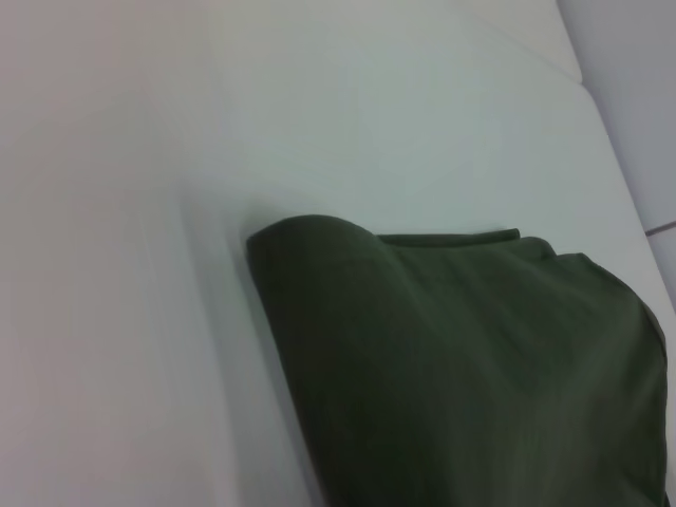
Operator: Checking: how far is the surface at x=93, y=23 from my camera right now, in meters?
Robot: 0.220 meters
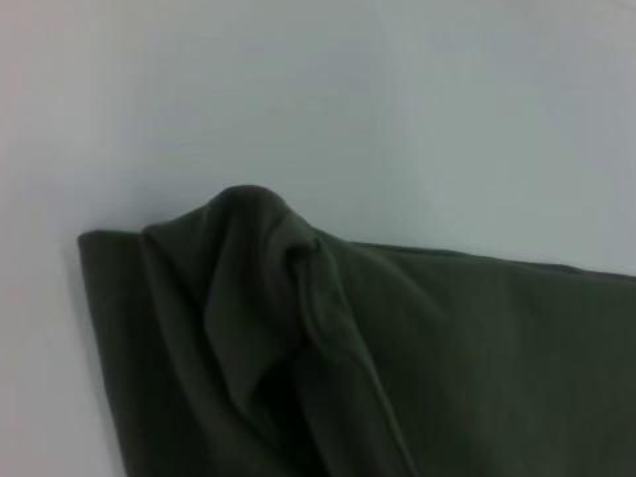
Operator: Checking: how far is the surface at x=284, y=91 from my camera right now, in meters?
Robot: 0.289 meters
